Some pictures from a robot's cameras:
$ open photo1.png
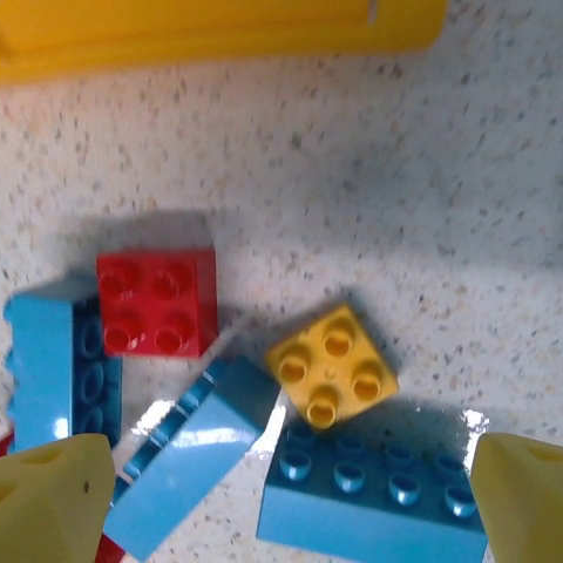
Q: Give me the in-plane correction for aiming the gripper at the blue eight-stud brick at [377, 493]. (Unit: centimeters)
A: Right 2.6 cm / down 4.2 cm.
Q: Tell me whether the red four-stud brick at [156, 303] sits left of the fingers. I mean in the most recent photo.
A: Yes.
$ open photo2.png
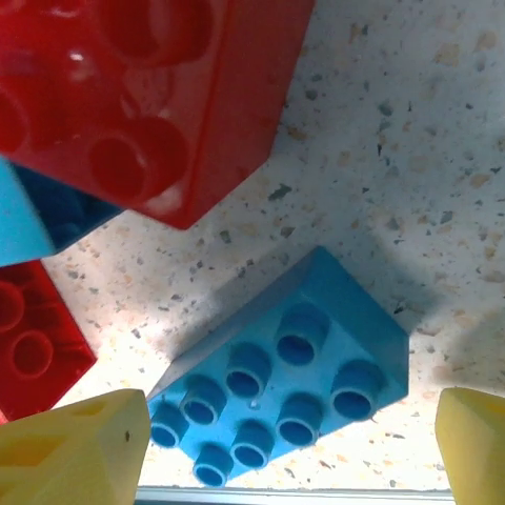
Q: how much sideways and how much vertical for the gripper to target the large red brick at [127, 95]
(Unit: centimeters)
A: Left 2.1 cm / up 6.8 cm.
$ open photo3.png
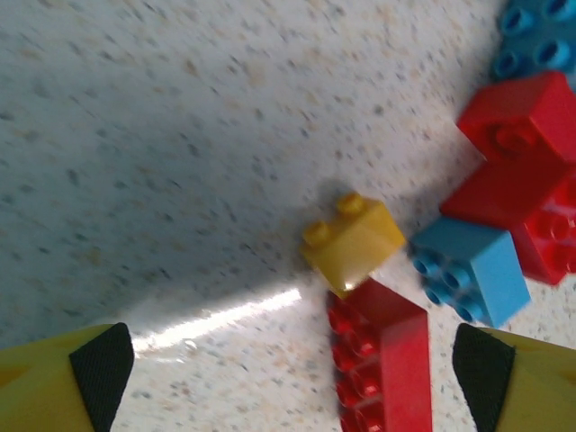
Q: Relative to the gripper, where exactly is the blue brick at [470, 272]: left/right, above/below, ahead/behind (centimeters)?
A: Right 6.0 cm / up 0.2 cm / forward 3.0 cm.
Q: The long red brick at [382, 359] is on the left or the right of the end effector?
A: Right.
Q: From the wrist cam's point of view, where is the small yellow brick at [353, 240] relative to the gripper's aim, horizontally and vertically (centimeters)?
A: Right 2.0 cm / up 1.2 cm.
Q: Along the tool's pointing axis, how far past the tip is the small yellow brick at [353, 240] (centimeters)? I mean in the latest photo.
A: 3.4 cm.
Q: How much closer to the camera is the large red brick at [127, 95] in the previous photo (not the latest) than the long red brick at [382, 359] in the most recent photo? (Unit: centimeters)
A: 5.9 cm.
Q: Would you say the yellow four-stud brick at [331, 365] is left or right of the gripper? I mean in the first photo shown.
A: Right.
